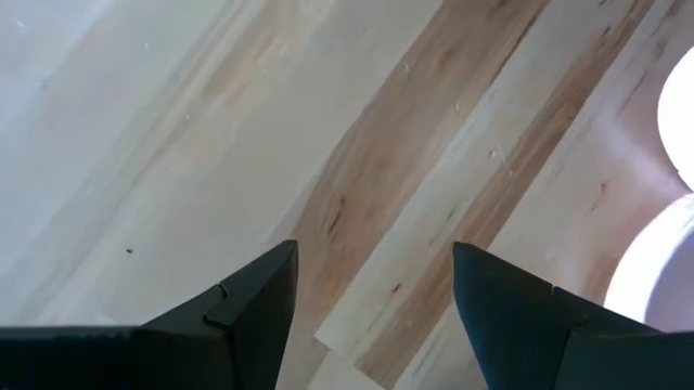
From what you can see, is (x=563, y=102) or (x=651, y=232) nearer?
(x=651, y=232)

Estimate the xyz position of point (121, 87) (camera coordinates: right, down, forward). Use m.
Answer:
(-0.111, -0.054, 0.170)

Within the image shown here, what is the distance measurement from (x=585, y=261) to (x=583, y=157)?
0.052m

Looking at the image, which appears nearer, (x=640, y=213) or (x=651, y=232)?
(x=651, y=232)

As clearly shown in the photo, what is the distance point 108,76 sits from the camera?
170 millimetres

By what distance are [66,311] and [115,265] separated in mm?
30

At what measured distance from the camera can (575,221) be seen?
6.79 inches

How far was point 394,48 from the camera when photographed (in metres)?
0.176

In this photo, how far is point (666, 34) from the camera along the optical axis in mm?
181

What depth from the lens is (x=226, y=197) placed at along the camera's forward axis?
0.551ft

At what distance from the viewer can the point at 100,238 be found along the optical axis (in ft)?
0.541

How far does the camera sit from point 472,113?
0.573 feet

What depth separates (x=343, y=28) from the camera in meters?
0.176

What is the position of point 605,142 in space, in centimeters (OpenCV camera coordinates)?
(13.0, -2.8, 17.6)

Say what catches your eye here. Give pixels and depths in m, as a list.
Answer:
- pink slide (662, 260): 0.145 m

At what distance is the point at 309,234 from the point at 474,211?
0.081 m

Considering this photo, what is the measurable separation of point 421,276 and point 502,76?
0.109m
